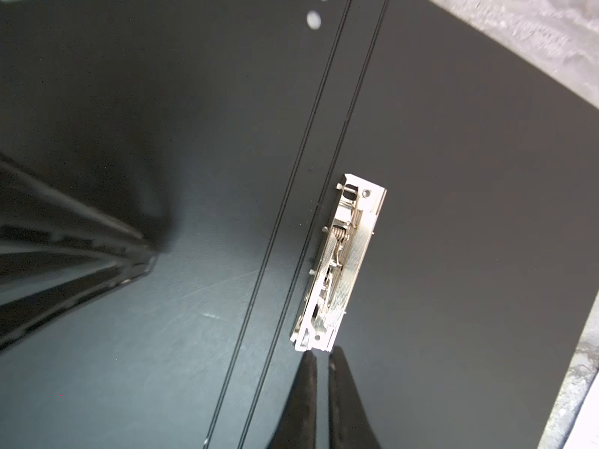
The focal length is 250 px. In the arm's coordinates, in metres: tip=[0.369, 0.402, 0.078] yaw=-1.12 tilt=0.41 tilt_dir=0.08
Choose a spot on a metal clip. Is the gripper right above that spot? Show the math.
Metal clip: at (340, 264)
Where the gripper would land: (301, 301)
Offset right in the picture ≈ 0.023 m
Offset up in the picture ≈ 0.021 m
Picture right, in the arm's axes = (cos(yaw), sin(yaw)) = (cos(-1.12), sin(-1.12)) = (0.436, -0.900)
Picture up, in the arm's axes = (-sin(yaw), cos(yaw)) = (0.900, 0.436)
Move = offset right * picture right + offset up * picture up = 0.023 * (0.436, -0.900) + 0.021 * (0.900, 0.436) = (0.029, -0.012) m
New position = tip + move = (0.369, 0.402) + (0.029, -0.012) = (0.398, 0.390) m
Length of the move = sqrt(0.029^2 + (-0.012)^2) = 0.031 m
Lined up (within 0.02 m)? 0.031 >= 0.02, so no
